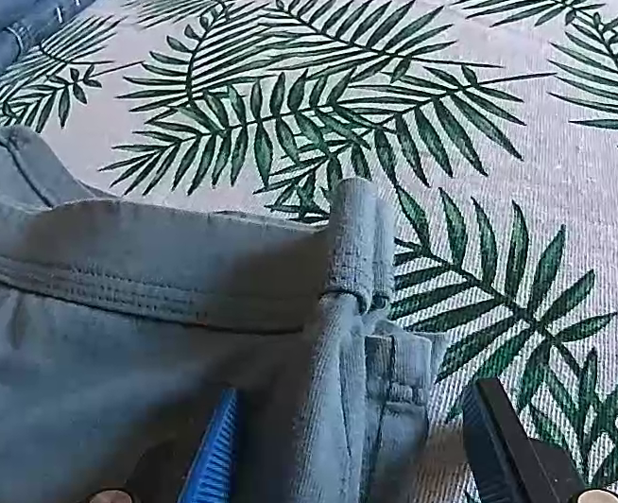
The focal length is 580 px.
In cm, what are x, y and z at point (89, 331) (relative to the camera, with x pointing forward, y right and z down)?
(16.2, -6.4, 2.3)

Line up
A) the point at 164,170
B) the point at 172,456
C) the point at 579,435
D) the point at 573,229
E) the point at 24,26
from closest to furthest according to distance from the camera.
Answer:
1. the point at 172,456
2. the point at 579,435
3. the point at 573,229
4. the point at 164,170
5. the point at 24,26

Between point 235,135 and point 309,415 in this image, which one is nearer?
point 309,415

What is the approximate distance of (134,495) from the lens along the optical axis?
0.081 meters

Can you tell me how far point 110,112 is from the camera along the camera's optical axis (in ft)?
0.927

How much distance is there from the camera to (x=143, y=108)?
0.278m

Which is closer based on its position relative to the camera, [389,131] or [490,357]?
[490,357]

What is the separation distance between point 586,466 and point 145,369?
115 millimetres

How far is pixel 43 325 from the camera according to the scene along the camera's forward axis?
0.165m

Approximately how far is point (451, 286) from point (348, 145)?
3.19 inches

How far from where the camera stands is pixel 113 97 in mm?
294

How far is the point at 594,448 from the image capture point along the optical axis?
123 millimetres

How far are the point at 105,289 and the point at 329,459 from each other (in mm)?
89

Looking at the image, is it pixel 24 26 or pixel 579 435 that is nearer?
pixel 579 435

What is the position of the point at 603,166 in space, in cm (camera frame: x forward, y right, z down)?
(18.9, 10.5, -3.0)

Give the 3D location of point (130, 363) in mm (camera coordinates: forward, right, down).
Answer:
(153, -49, 31)

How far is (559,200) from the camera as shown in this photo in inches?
7.15

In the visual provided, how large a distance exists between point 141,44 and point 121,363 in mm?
250

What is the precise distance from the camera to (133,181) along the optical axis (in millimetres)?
234

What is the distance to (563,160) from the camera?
195mm

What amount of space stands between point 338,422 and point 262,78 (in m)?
0.197

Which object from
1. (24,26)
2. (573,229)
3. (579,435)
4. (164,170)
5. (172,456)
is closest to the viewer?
(172,456)

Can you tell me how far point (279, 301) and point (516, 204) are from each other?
0.087 meters
